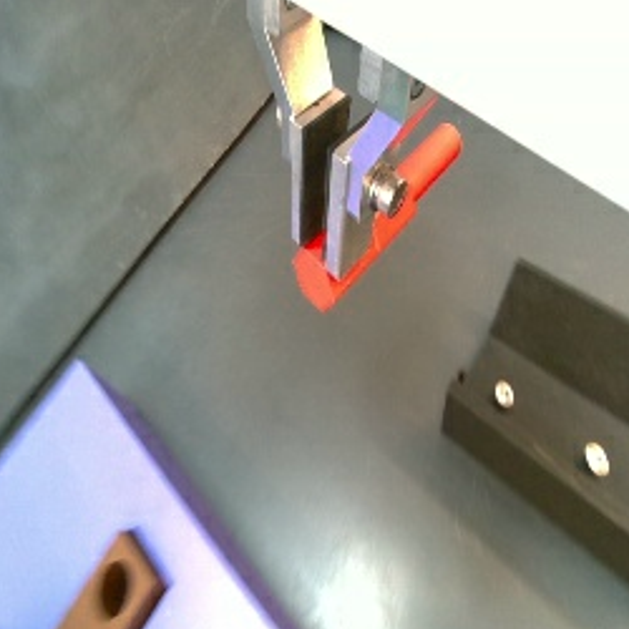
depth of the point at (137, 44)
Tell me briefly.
The camera is 13.6 inches from the point at (137, 44).
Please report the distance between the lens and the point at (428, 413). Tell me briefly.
The point at (428, 413) sits about 9.9 inches away.
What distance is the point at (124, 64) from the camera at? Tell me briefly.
It's 13.5 inches away.
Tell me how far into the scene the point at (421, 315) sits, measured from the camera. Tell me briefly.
Around 11.0 inches.
